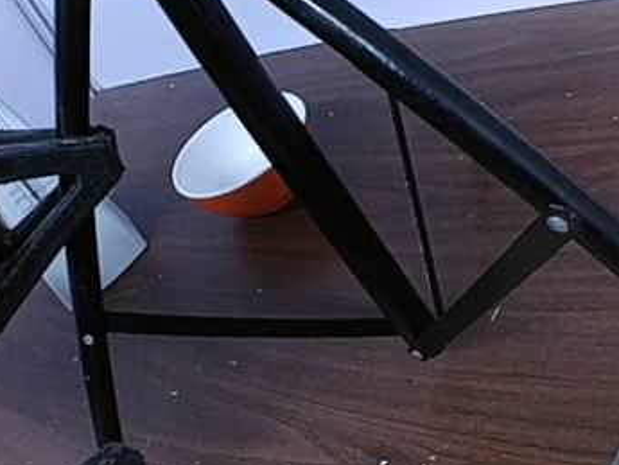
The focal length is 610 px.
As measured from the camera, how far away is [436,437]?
0.953ft

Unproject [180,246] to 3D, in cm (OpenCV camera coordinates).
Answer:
(-10.8, 1.3, 50.5)

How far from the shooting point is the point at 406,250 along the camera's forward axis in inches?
15.20

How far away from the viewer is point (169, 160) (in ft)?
2.03

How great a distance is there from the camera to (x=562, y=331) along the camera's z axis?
0.29m

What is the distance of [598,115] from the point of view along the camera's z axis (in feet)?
1.26

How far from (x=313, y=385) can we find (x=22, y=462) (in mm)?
245

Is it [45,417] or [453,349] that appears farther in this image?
[45,417]

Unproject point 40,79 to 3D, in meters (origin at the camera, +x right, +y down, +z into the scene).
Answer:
(-0.427, -0.227, 0.875)

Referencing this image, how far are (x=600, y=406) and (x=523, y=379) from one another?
43mm

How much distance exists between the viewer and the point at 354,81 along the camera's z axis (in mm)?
561

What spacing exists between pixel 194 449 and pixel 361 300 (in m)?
0.14

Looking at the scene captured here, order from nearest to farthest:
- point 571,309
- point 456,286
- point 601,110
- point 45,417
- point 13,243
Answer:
point 13,243, point 571,309, point 456,286, point 601,110, point 45,417

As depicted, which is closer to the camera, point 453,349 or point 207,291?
point 453,349

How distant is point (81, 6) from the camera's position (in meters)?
0.18

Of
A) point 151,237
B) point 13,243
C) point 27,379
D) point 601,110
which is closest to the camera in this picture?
point 13,243

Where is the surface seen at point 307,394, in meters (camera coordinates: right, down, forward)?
(-0.002, 0.093, 0.345)

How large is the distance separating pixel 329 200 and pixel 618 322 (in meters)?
0.17

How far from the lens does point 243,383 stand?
0.37m

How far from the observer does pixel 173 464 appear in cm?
35.3

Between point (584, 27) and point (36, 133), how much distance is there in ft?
1.44

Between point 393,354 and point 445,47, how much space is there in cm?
31.7
